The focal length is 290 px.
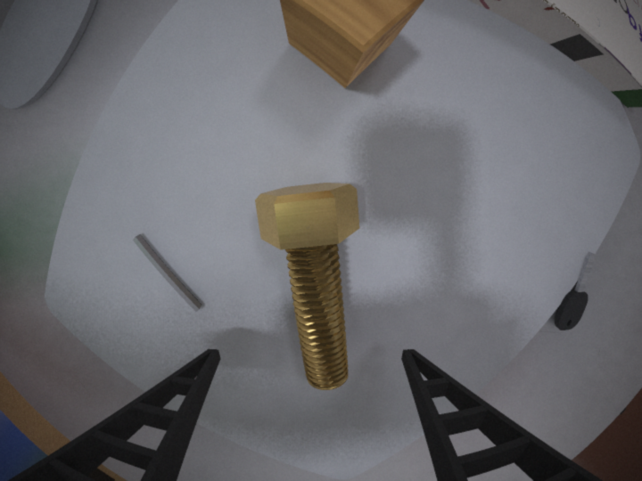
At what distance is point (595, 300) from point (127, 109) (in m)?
0.252

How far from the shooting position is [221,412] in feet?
0.393

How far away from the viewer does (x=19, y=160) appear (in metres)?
0.080

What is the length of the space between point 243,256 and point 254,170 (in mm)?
30

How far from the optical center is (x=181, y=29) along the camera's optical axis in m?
0.072

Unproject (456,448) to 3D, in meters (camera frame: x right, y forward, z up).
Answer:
(0.092, 0.142, -0.141)

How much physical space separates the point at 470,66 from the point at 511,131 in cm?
2.9

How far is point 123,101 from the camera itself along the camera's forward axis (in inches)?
3.08

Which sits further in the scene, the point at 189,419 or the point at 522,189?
the point at 522,189

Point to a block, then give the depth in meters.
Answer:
[345,31], 0.047 meters

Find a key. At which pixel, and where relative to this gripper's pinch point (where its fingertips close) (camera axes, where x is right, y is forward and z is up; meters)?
(575, 299), offset (0.137, 0.017, 0.007)

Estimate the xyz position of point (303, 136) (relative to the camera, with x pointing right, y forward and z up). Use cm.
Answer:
(-0.5, 8.6, 3.3)

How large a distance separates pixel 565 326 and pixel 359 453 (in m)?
0.137

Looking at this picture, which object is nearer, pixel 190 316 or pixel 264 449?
pixel 190 316

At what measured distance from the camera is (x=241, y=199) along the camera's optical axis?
0.298 feet

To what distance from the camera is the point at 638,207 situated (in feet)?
0.318

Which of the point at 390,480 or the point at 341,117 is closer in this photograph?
the point at 341,117

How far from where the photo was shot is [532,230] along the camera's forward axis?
0.319 ft

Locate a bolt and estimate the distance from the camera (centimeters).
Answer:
(314, 268), 7.7 centimeters

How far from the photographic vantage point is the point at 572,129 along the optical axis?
3.33 inches
